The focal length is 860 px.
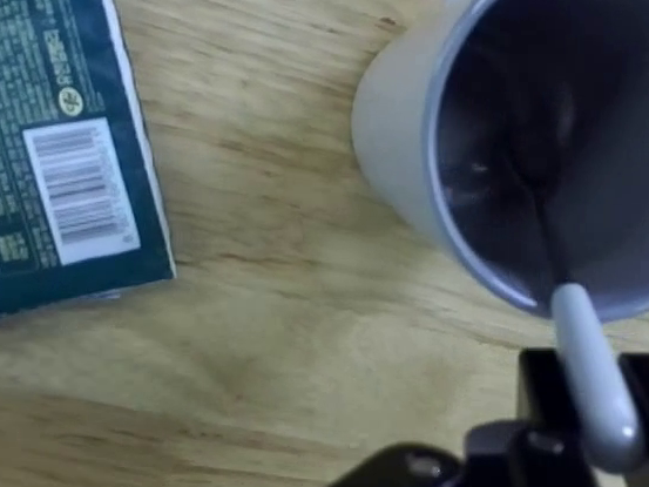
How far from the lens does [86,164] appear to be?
0.888 ft

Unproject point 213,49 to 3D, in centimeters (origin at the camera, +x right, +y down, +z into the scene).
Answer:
(-3.6, -6.3, 29.8)

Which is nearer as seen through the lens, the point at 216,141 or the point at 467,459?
the point at 467,459

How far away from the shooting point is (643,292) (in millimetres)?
204

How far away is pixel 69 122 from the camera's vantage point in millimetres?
268

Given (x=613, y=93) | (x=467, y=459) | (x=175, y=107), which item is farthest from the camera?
(x=175, y=107)

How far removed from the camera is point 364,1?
0.304 metres

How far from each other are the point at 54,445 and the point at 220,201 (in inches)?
3.99

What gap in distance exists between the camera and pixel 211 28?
0.297 metres

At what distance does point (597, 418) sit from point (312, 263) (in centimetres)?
18.3

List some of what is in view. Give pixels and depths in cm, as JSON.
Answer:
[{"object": "spoon", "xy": [585, 337], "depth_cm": 15.8}]

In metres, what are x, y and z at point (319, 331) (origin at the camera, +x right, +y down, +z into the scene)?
(-0.001, 0.032, 0.315)

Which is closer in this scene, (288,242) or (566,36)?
(566,36)

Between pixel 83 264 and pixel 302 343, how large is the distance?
8.2 cm

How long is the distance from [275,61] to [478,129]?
73mm

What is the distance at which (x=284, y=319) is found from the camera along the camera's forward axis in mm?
313

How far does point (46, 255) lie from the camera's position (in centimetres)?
27.0

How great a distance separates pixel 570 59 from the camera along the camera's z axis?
27.0 centimetres
